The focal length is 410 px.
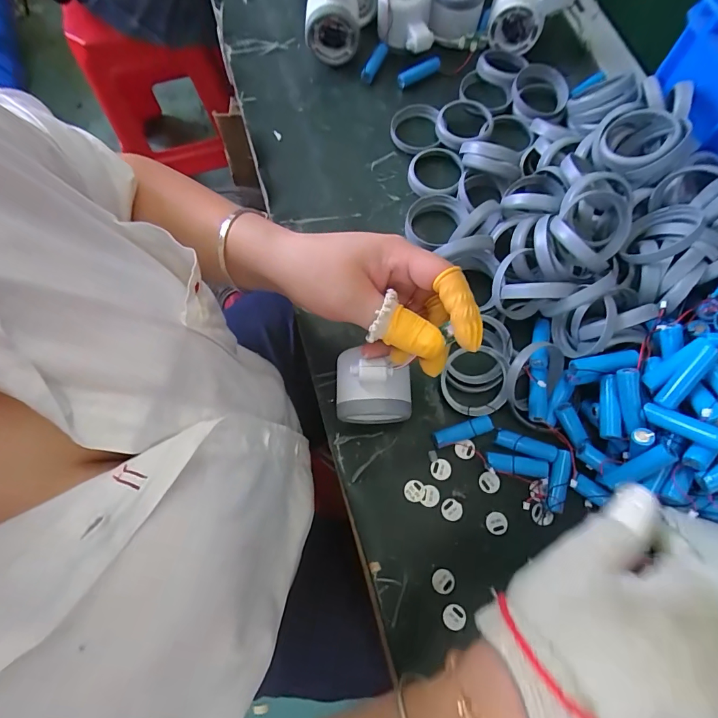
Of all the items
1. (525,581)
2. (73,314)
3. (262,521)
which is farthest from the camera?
(262,521)

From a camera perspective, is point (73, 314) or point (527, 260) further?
point (527, 260)

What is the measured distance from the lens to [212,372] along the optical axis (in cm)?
23.2

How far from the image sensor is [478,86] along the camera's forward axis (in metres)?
0.446

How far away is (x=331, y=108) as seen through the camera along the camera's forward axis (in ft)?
1.447

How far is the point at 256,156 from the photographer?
16.46 inches

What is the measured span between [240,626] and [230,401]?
11.7 centimetres

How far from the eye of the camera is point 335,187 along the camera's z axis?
41.8 centimetres

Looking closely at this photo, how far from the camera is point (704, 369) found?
272 millimetres

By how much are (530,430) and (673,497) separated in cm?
10.0

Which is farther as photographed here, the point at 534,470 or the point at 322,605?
the point at 322,605

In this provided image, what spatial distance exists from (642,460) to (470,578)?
0.493 feet

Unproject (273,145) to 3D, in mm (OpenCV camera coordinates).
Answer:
(-91, -228, 435)

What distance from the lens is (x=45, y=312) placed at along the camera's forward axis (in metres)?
0.174

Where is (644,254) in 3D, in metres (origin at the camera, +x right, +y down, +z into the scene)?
(0.222, -0.081, 0.317)

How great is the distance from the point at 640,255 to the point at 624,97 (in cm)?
17.5

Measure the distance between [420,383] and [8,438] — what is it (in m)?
0.273

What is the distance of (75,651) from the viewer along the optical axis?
14.5 cm

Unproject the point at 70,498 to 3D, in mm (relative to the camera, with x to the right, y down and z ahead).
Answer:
(-114, 55, 162)

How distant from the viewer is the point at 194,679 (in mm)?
176

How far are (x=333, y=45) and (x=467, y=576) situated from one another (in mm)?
536

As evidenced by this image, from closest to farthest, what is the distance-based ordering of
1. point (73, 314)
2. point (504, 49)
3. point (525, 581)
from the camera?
point (73, 314) → point (525, 581) → point (504, 49)

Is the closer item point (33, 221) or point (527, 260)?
point (33, 221)
